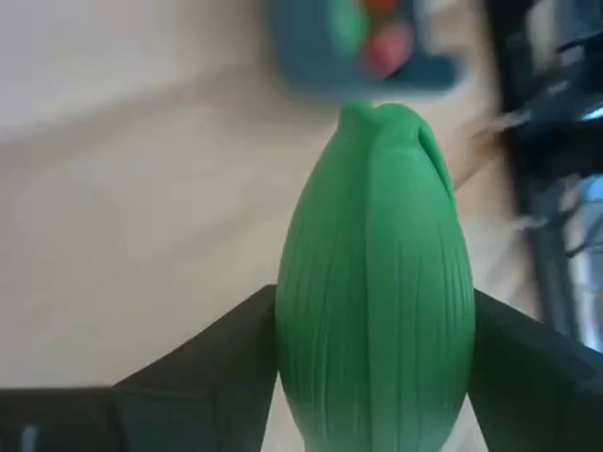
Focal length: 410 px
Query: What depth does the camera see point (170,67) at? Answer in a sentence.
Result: The z-distance from the camera to point (170,67) is 0.179 m.
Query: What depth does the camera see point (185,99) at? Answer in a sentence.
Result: The z-distance from the camera to point (185,99) is 0.184 m.
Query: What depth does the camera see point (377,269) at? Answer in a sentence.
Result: The z-distance from the camera to point (377,269) is 0.076 m.
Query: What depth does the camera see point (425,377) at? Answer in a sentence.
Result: The z-distance from the camera to point (425,377) is 0.075 m.
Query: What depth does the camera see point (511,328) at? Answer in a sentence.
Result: The z-distance from the camera to point (511,328) is 0.075 m.
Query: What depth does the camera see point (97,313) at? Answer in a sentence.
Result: The z-distance from the camera to point (97,313) is 0.163 m.
